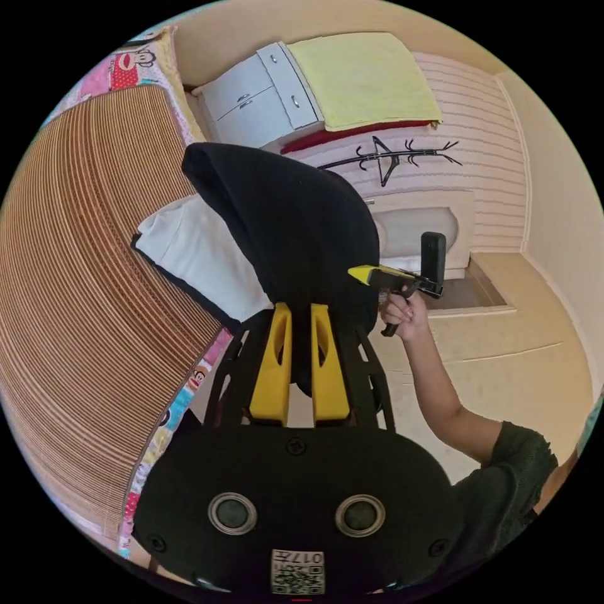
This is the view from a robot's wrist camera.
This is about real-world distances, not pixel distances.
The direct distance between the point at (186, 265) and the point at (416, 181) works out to 168 cm.
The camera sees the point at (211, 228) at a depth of 27 cm.
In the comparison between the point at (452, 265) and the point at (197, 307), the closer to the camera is the point at (197, 307).
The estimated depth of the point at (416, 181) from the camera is 106 cm.
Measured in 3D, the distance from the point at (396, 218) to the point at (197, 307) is 166 cm.
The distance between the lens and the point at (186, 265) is 26 cm.
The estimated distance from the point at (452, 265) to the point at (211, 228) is 194 cm.
